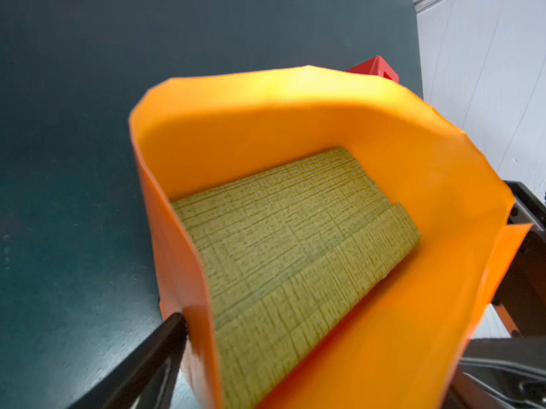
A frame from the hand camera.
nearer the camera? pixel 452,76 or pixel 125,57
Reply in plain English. In this photo, of pixel 452,76 and pixel 125,57, the one closer to the camera is pixel 125,57.
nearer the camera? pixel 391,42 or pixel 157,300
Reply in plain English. In this photo, of pixel 391,42 and pixel 157,300, the one closer to the camera is pixel 157,300.
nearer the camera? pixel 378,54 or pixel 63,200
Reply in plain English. In this photo, of pixel 378,54 and pixel 63,200, the one closer to the camera is pixel 63,200.
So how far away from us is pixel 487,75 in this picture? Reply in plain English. Pixel 487,75 lies at roughly 18.6 inches from the camera.
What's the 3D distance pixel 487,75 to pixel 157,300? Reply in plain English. In the real scene, pixel 487,75 and pixel 157,300 are separated by 28.2 inches, point to point.
